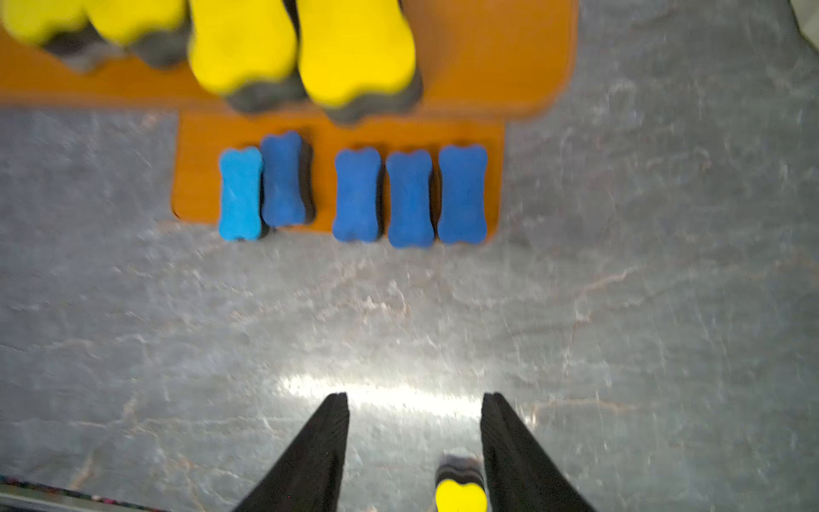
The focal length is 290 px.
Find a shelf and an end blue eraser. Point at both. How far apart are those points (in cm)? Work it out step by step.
Shelf: at (198, 178), depth ≈ 27.1 cm
End blue eraser: at (462, 194), depth ≈ 21.7 cm
Gap across the image ≈ 24.0 cm
Depth gap = 27.1 − 21.7 = 5.4 cm
Straight-line distance = √(gap across the image² + depth gap²) = √(24.0² + 5.4²) = 24.6 cm
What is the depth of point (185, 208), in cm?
27.1
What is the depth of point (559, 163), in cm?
24.3
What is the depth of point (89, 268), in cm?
28.2
